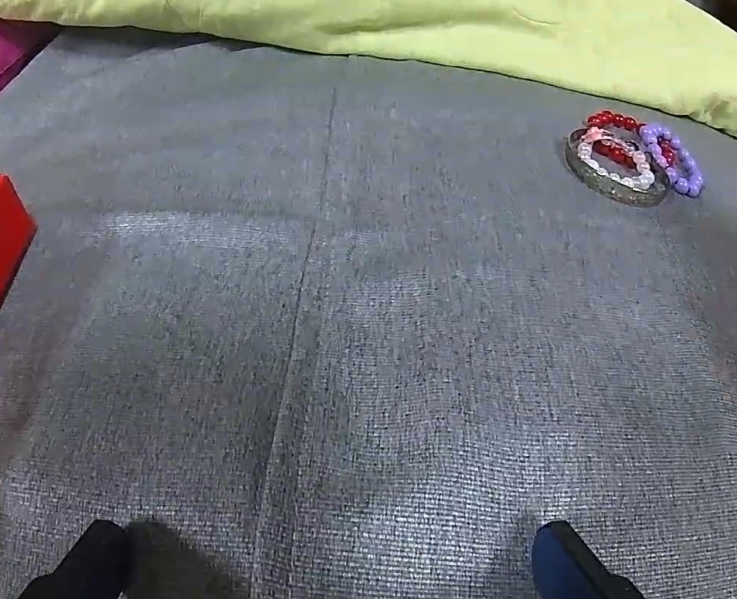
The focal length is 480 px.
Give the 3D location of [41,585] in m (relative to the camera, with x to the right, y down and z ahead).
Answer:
(-0.060, 0.050, 0.060)

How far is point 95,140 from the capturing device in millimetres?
231

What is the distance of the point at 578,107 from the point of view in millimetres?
297

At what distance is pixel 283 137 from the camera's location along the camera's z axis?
0.23 m

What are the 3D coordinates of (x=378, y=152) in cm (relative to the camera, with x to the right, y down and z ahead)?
(0.6, -7.1, 22.0)

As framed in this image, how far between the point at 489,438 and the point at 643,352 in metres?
0.07

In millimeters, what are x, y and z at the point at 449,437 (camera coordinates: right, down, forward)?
(22, 36, 121)

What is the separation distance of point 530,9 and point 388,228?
0.913ft

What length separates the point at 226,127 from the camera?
0.23 meters

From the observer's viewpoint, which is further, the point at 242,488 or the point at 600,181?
the point at 600,181

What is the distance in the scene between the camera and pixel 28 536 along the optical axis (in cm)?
9.0

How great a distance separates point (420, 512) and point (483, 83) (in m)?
0.29

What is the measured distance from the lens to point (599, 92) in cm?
32.5

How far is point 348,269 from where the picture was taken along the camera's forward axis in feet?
0.54

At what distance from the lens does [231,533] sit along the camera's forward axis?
0.326ft

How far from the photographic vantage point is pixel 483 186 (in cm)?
20.5

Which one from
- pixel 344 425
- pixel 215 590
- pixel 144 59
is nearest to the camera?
pixel 215 590

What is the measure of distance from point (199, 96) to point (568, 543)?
11.49 inches

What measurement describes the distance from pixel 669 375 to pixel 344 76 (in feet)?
0.84

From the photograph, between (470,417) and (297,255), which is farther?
(297,255)

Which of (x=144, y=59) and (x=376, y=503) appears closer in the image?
(x=376, y=503)

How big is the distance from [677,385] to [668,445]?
2.6cm

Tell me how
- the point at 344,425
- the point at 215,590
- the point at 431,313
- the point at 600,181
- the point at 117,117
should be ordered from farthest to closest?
the point at 117,117
the point at 600,181
the point at 431,313
the point at 344,425
the point at 215,590
